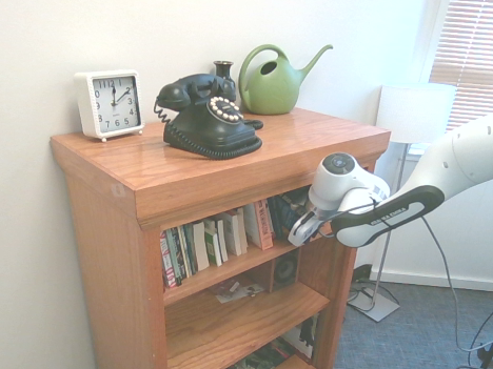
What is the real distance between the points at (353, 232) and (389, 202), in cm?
10.7
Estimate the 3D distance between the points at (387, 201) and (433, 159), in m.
0.12
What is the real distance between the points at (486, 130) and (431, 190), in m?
0.13
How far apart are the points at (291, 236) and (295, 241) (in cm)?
1.7
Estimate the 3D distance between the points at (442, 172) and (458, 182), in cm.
3.3
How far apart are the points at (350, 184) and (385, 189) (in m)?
0.08
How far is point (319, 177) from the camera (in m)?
0.95
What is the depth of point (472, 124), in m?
0.72
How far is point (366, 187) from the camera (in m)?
0.94
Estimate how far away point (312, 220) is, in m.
1.06
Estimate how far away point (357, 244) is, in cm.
92.0
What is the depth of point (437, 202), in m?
0.78
